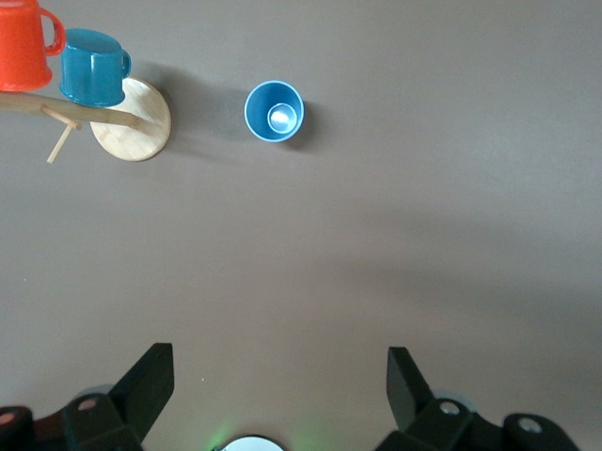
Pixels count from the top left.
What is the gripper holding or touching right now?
The gripper isn't holding or touching anything that can be seen.
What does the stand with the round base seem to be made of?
Light-coloured wood
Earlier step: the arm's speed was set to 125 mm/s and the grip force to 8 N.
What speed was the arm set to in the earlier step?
125 mm/s
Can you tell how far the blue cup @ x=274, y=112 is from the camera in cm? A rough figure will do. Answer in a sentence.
That's 57 cm.
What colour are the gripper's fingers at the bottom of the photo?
The gripper's fingers are black.
